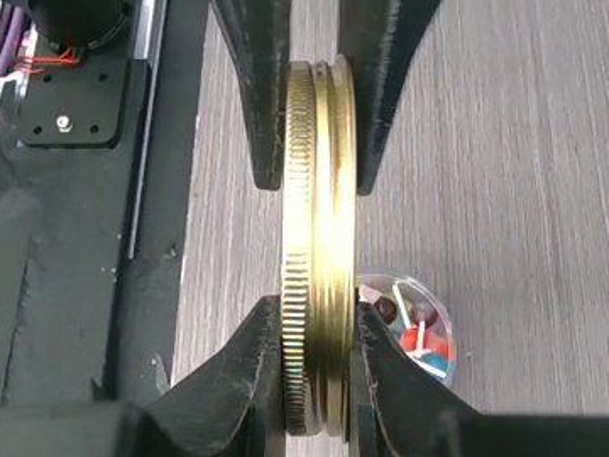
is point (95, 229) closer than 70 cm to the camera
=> yep
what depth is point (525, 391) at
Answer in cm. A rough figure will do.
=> ~36 cm
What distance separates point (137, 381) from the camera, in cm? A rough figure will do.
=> ~41 cm
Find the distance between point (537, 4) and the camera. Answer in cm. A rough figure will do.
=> ~45 cm
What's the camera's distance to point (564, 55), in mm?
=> ~433 mm
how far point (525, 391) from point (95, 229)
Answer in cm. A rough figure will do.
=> ~28 cm
